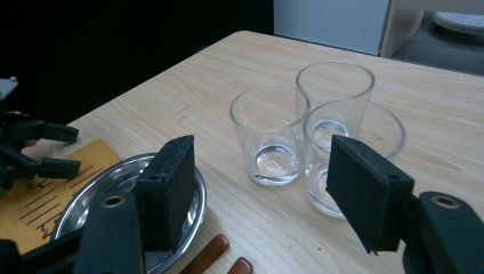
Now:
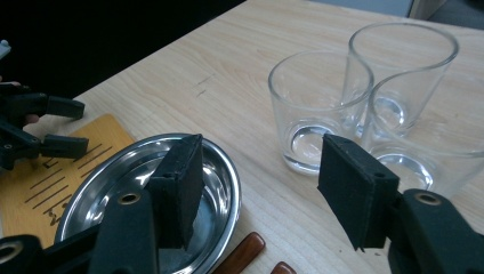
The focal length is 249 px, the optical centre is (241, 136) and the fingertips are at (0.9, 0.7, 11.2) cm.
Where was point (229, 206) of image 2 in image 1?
[196, 211]
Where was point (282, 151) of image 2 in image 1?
[248, 167]
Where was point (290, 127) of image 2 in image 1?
[254, 147]
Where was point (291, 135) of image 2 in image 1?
[255, 153]
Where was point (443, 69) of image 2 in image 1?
[365, 97]
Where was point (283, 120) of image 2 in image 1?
[247, 141]
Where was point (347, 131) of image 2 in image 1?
[300, 149]
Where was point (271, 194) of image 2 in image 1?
[236, 203]
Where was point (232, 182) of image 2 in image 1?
[200, 190]
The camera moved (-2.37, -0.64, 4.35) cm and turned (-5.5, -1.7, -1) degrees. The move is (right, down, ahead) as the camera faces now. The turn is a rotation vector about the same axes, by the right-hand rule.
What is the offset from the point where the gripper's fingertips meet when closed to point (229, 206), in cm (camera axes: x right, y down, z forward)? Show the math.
Same point in image 1: (196, 211)
Lens distortion: small
Corrected for the turn = (196, 211) rotated by (5.5, 1.7, 1) degrees = (204, 185)
Disparity in x = 204 - 229 = -25 px
Pixels from centre = 204 - 241 = -37 px
Depth = (focal length · move right - pixels from centre · move ahead) / disparity = (249 · (-2.37) - (-37) · 4.35) / (-25) = (-590.13 - (-160.95)) / (-25) = -429.18 / (-25) = 17.2 cm
Right of the camera = (x - centre x) · depth / focal length = (229 - 241) · 17.2 / 249 = -0.8 cm
Down from the camera = (y - centre y) · depth / focal length = (206 - 136) · 17.2 / 249 = 4.8 cm
Offset = (right, down, depth) - fingertips = (-0.8, 4.8, 17.2) - (0.9, 0.7, 11.2) = (-1.7, 4.1, 6.0) cm
If I closed now, would that point be between the fingertips? no
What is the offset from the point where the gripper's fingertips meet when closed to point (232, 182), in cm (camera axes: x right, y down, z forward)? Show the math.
Same point in image 1: (200, 190)
Lens distortion: small
Corrected for the turn = (200, 190) rotated by (5.5, 1.7, 1) degrees = (207, 165)
Disparity in x = 207 - 232 = -25 px
Pixels from centre = 207 - 241 = -34 px
Depth = (focal length · move right - pixels from centre · move ahead) / disparity = (249 · (-2.37) - (-34) · 4.35) / (-25) = (-590.13 - (-147.9)) / (-25) = -442.23 / (-25) = 17.7 cm
Right of the camera = (x - centre x) · depth / focal length = (232 - 241) · 17.7 / 249 = -0.6 cm
Down from the camera = (y - centre y) · depth / focal length = (182 - 136) · 17.7 / 249 = 3.3 cm
Offset = (right, down, depth) - fingertips = (-0.6, 3.3, 17.7) - (0.9, 0.7, 11.2) = (-1.5, 2.6, 6.5) cm
If I closed now, would that point be between the fingertips? no
